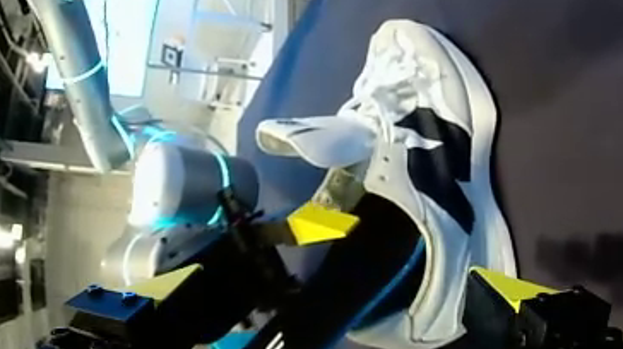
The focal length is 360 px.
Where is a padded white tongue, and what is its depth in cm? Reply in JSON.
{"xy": [327, 141], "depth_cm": 22.2}
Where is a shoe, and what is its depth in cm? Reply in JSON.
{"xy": [415, 129], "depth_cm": 25.8}
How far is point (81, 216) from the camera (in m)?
6.071
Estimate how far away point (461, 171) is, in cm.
24.7
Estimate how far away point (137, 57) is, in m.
1.843
